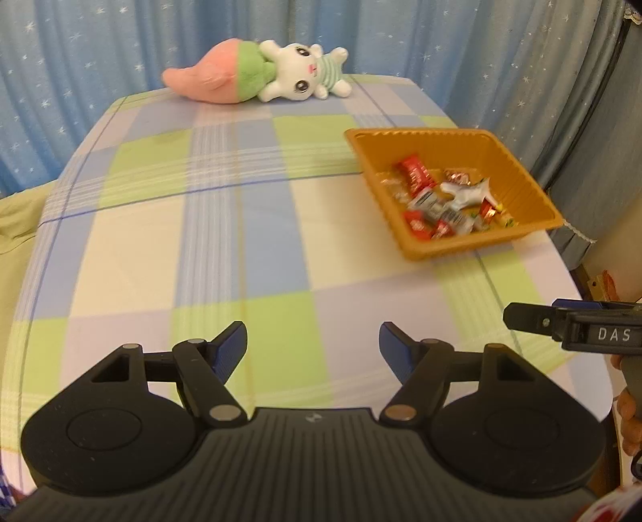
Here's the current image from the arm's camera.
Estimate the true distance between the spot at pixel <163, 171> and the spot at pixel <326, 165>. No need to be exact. 25cm
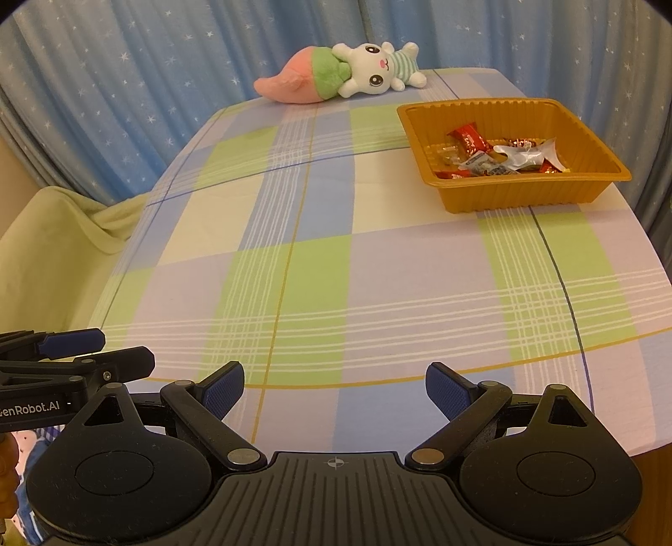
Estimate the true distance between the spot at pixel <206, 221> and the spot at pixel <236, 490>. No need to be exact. 46cm
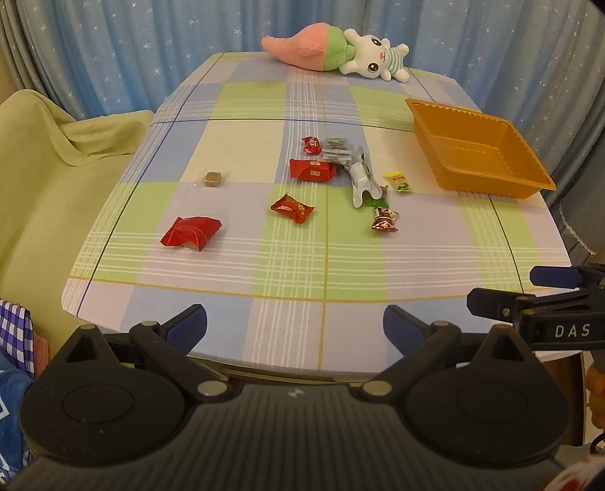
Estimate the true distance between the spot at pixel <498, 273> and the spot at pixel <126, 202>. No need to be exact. 56cm
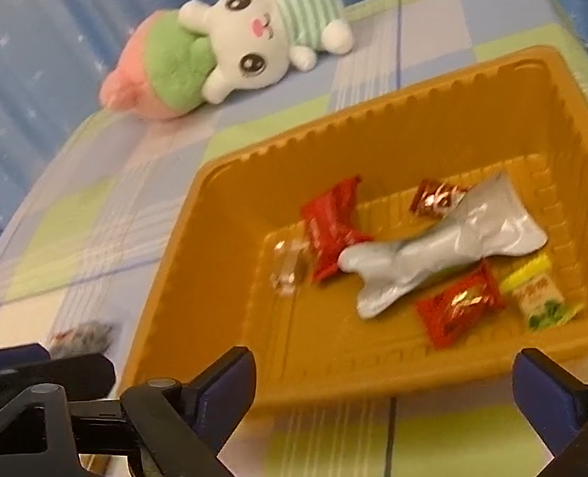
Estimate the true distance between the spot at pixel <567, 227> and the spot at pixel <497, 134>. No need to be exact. 9cm
